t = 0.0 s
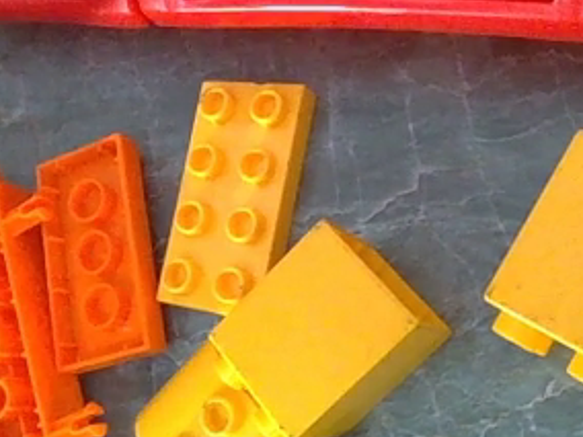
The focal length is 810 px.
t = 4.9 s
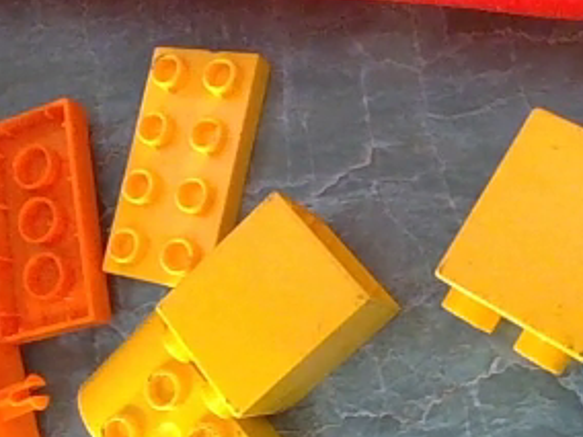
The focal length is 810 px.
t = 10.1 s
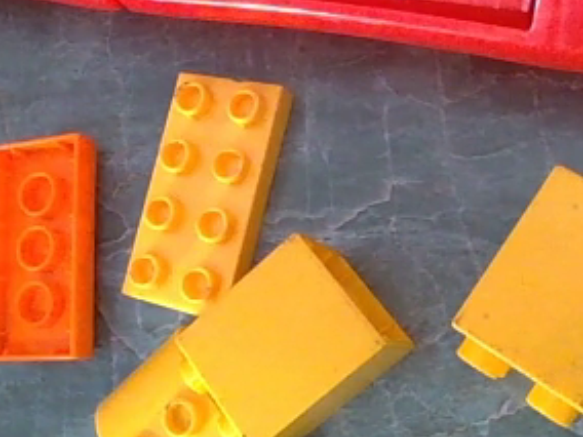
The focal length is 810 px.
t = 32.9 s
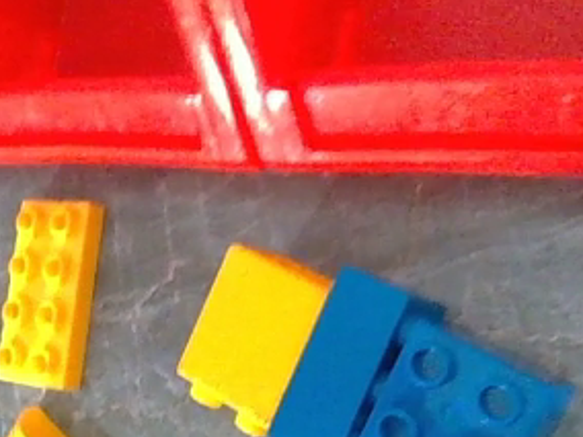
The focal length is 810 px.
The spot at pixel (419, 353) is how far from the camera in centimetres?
About 18.0 centimetres.
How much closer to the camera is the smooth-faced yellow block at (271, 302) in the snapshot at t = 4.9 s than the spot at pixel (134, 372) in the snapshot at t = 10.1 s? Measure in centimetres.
3.9 centimetres.
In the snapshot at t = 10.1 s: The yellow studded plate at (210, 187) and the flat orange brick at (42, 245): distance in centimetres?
About 5.6 centimetres.
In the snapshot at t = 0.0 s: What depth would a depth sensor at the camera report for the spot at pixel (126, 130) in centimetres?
About 24.6 centimetres.
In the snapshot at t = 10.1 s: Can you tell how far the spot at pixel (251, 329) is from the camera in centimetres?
About 17.8 centimetres.
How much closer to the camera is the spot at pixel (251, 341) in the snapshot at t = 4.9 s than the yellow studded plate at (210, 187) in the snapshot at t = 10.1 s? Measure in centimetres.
4.2 centimetres.
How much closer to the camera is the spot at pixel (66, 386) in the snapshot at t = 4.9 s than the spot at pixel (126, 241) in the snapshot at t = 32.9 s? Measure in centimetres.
5.1 centimetres.
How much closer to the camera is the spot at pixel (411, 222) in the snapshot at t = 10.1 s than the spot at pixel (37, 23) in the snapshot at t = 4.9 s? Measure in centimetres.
4.5 centimetres.
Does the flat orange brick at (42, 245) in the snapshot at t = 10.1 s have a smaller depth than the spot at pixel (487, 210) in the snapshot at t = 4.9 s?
No.
